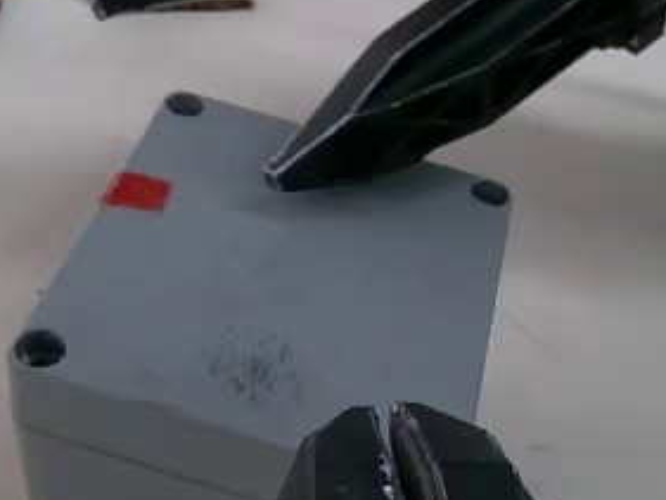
Taking depth into account, what's the distance between the point at x=420, y=15 and the point at x=138, y=465?
(1) 9.4 cm
(2) 4.4 cm
Answer: 1
Taking depth into account, what's the distance between the point at x=401, y=105 and the point at x=361, y=136?
Answer: 0.9 cm
Taking depth into account, what's the distance between the point at x=570, y=50 and the point at x=219, y=107?
(1) 6.7 cm
(2) 3.7 cm
(3) 2.0 cm
Answer: 1
Say the depth of the point at x=401, y=105.
(1) 34.4 cm
(2) 16.9 cm
Answer: 2
Tell me: the point at x=219, y=107 or the point at x=138, y=465, which is nearer the camera?
(1) the point at x=138, y=465
(2) the point at x=219, y=107
Answer: 1
How far does the camera sit from the point at x=570, y=50?
(1) 58.5 cm
(2) 10.1 cm
(3) 32.6 cm
(4) 18.2 cm
Answer: 4
Find how much deeper the point at x=660, y=140 is than the point at x=420, y=15 in this image.
(1) 8.0 cm
(2) 41.6 cm
(3) 24.0 cm
(4) 13.9 cm
Answer: 4
